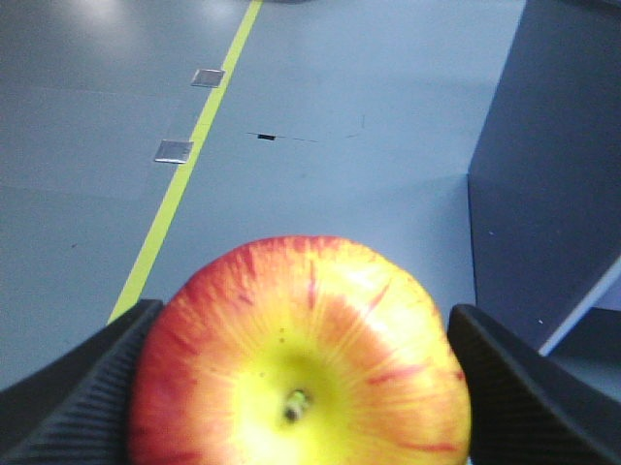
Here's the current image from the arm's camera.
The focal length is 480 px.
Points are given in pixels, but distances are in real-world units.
- distance from the point at (284, 75) to the point at (22, 215): 1.12 metres
- depth reading for the point at (22, 215): 1.58 metres
- range the point at (176, 79) to the point at (114, 40): 0.46 metres
- distance the point at (103, 425) to the point at (106, 259): 1.49 metres
